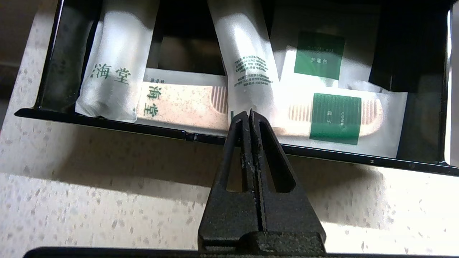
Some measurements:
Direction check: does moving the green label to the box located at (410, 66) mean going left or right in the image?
right
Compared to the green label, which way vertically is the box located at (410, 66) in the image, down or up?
up
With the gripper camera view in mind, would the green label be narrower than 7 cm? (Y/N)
Y.
